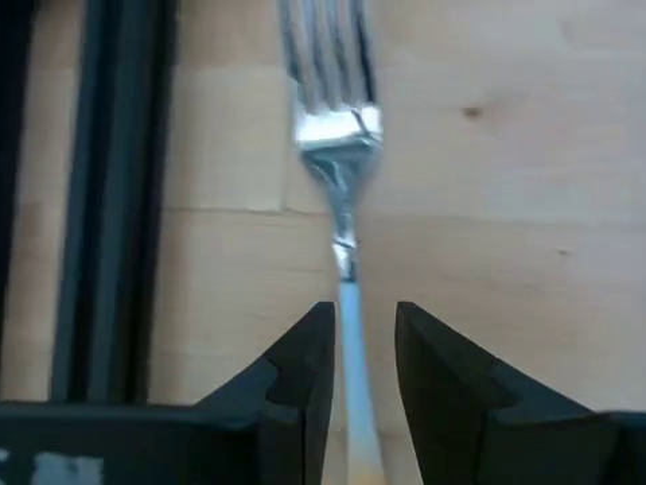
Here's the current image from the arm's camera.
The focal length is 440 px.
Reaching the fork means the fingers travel 0 inches to the left, 3 inches up and 2 inches forward.
